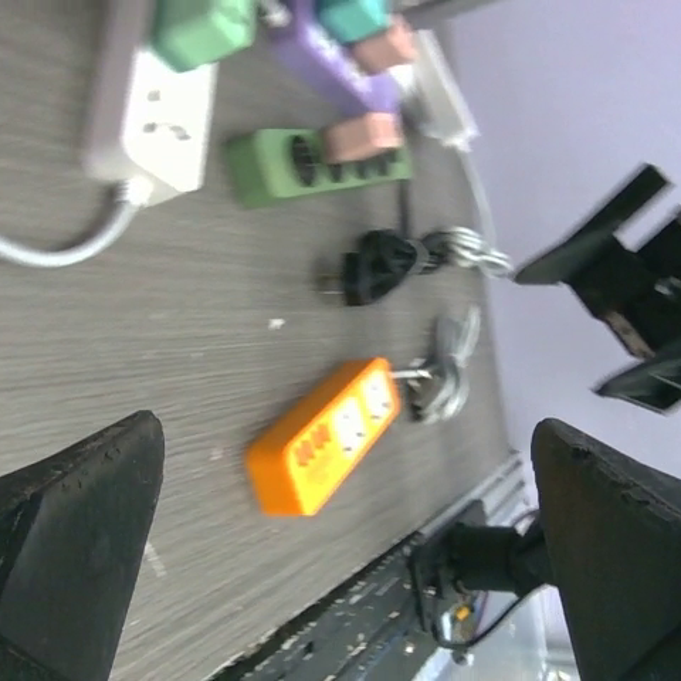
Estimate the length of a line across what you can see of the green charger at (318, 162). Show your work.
Physical span ≈ 4.3 cm
Endpoints: (312, 130), (324, 191)
Span in the image = √((324 − 312)² + (191 − 130)²) = 62 px
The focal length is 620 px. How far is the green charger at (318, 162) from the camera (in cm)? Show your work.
Depth = focal length × physical span / span in the image = 620 × 4.3 / 62 = 43.0 cm
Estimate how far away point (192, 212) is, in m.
0.361
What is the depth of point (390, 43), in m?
0.491
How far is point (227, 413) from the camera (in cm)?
36.4
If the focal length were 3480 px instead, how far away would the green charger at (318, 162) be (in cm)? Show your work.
Depth = focal length × physical span / span in the image = 3480 × 4.3 / 62 = 241.4 cm
